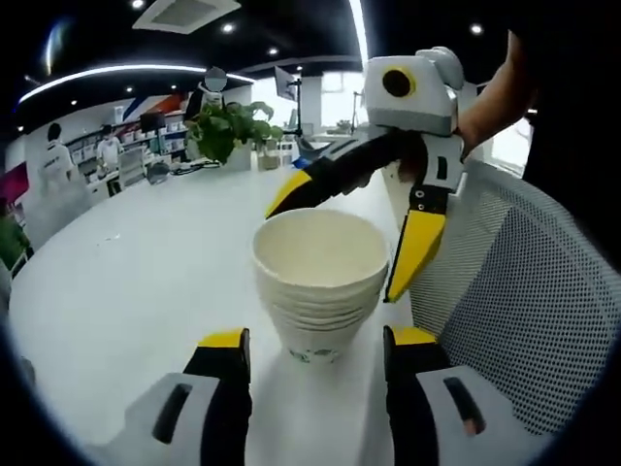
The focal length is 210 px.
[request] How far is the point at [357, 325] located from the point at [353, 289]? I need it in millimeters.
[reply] 35 mm
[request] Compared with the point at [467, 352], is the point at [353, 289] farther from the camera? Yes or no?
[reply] no
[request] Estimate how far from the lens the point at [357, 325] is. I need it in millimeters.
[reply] 104 mm
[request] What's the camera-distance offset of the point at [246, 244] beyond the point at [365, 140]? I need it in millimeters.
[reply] 146 mm
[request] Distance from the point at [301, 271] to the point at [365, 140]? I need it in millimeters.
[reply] 119 mm
